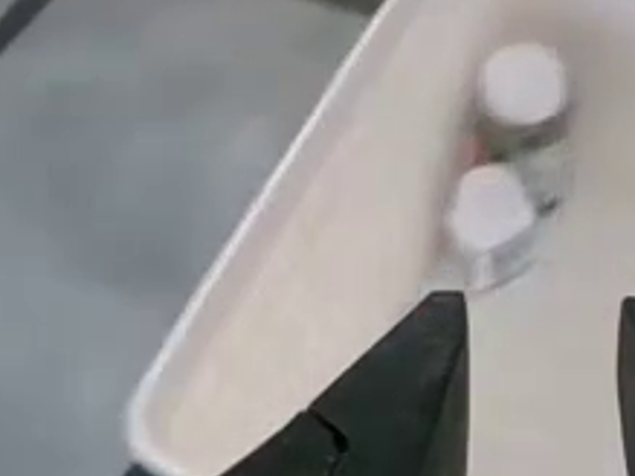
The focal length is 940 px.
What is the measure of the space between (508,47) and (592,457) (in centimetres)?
25.1

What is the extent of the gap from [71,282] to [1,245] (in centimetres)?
16.8

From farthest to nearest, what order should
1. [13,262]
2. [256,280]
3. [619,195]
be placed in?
[13,262]
[619,195]
[256,280]

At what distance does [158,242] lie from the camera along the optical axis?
1.726 metres

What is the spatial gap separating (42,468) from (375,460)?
5.134 feet

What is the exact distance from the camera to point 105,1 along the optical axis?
2086 millimetres

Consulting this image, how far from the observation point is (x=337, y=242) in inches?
19.24

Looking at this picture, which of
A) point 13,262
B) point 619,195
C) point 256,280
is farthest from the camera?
point 13,262

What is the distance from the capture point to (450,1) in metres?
0.516

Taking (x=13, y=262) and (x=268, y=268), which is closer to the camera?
(x=268, y=268)

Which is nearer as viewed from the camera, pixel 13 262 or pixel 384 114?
pixel 384 114

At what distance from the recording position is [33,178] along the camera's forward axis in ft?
6.096

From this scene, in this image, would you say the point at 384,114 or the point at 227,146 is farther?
the point at 227,146

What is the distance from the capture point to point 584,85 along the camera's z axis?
58.9cm

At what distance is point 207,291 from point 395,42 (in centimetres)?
16.6

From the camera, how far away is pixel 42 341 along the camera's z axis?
1662 mm

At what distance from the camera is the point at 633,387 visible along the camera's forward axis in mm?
99

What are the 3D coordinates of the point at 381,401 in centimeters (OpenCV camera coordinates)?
(0.6, 1.3, 7.8)

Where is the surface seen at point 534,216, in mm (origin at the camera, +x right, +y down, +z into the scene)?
(142, -14, 600)

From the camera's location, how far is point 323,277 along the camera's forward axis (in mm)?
488

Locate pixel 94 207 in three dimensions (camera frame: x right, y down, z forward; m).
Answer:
(-0.395, -0.058, 1.793)

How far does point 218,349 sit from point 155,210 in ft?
4.485

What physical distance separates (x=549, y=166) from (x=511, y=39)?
86 mm
